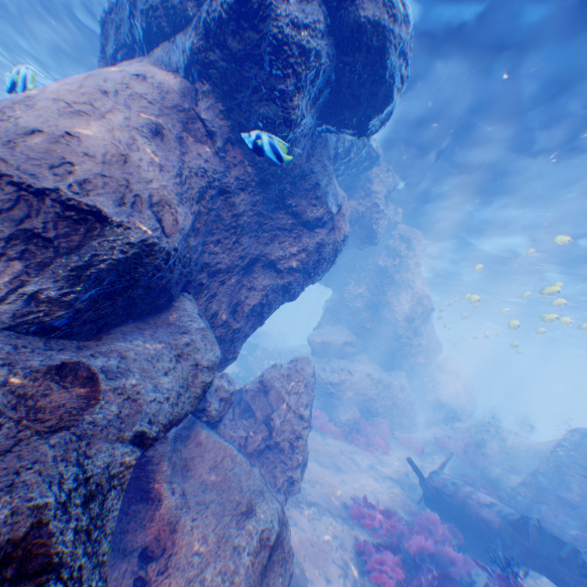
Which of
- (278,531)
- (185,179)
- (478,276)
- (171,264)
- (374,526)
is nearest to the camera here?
(171,264)

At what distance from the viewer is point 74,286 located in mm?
3256

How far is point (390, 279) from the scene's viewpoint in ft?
61.0

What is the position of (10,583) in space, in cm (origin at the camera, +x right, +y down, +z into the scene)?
(-141, 145, 147)

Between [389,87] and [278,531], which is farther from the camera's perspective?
[389,87]

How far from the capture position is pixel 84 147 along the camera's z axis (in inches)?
143

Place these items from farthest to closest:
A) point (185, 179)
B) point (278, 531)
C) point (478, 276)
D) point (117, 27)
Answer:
point (478, 276) → point (117, 27) → point (278, 531) → point (185, 179)

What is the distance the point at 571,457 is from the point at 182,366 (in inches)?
588

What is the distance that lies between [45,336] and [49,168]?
1.86 meters

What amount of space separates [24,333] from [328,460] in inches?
487

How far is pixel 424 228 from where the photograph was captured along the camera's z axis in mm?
18516

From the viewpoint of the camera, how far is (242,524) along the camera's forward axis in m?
4.88

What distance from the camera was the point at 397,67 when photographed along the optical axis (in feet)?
18.0

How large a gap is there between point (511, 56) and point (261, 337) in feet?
104

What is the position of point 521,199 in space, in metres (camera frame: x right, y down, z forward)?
(10.14, -4.18, 13.05)

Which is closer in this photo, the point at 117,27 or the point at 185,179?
the point at 185,179

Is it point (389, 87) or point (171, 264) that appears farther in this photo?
point (389, 87)

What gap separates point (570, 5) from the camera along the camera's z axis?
20.9 feet

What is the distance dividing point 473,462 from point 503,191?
44.6 ft

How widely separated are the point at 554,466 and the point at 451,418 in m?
10.6

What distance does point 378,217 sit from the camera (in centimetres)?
1333

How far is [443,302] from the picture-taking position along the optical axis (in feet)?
117

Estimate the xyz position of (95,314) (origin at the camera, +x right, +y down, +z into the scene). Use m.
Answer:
(-2.39, 0.25, 3.54)
